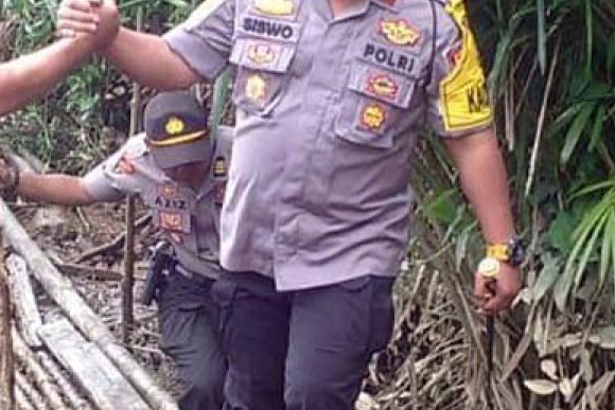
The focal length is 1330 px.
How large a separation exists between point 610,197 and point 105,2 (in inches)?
55.3

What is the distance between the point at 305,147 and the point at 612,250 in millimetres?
990

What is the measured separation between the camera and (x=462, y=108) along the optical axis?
2868mm

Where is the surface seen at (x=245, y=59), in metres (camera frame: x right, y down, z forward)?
(-0.14, -0.32, 2.93)

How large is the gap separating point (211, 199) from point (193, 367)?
521 millimetres

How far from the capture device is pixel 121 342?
650 centimetres

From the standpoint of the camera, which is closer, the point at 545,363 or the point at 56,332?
the point at 545,363

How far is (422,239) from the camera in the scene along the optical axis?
4.25 metres

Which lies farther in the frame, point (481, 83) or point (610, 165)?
point (610, 165)

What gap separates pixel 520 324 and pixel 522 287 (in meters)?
0.27

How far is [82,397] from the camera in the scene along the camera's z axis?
5.67 meters

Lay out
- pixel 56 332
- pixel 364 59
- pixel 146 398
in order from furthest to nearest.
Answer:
1. pixel 56 332
2. pixel 146 398
3. pixel 364 59

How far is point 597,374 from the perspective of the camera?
12.7ft

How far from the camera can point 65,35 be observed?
10.3 ft

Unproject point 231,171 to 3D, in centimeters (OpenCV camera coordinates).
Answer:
(-17, -8, 300)

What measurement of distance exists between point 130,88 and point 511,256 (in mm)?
6391

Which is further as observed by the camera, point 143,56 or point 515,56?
point 515,56

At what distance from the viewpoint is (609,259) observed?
3.53 metres

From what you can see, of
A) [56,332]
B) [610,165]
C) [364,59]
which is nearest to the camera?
[364,59]

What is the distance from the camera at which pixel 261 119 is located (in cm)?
291

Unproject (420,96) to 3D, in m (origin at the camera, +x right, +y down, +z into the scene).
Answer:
(0.24, -0.23, 2.90)

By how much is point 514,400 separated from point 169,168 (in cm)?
122

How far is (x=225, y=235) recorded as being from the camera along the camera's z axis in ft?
9.92
